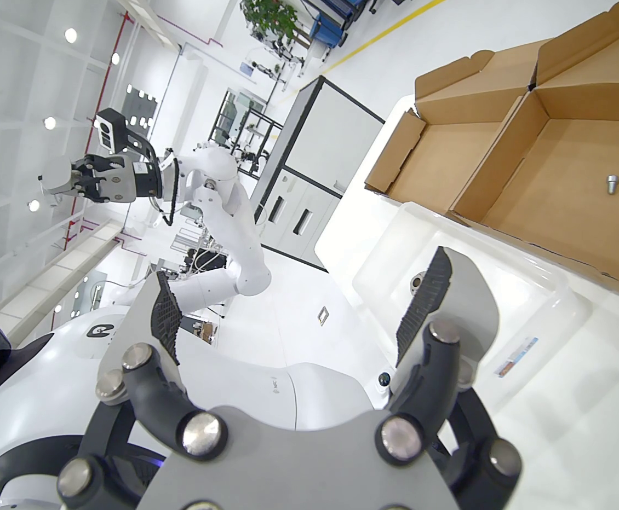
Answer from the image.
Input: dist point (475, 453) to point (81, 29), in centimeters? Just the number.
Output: 649.8
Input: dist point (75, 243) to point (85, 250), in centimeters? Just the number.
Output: 34.5
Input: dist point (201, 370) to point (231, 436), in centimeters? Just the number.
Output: 42.7
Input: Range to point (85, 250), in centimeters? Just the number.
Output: 514.8
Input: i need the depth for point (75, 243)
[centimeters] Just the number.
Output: 523.0
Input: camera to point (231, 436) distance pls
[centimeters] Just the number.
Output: 5.8
